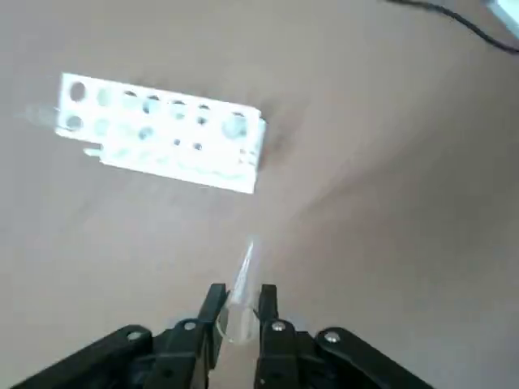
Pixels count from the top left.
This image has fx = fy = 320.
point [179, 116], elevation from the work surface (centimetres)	9.9
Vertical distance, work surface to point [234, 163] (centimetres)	9.7
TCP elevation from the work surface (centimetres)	28.5
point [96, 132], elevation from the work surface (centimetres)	10.0
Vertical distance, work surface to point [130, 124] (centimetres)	10.0
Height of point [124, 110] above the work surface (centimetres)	10.0
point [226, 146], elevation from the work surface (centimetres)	9.8
